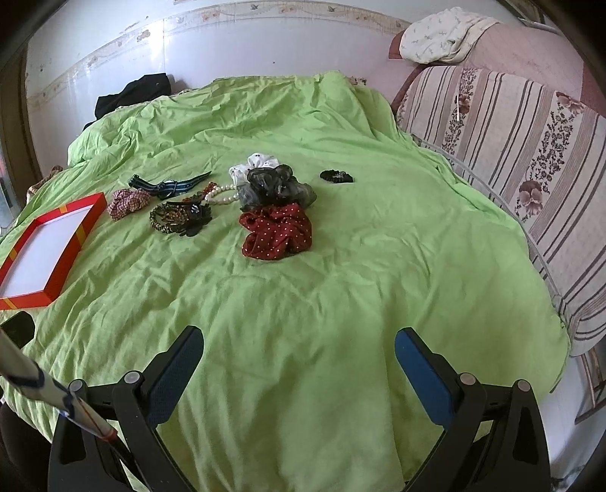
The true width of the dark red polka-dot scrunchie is 69 mm.
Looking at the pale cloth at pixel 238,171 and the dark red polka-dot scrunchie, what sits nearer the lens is the dark red polka-dot scrunchie.
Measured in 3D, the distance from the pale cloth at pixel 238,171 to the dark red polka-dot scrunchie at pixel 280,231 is 179 mm.
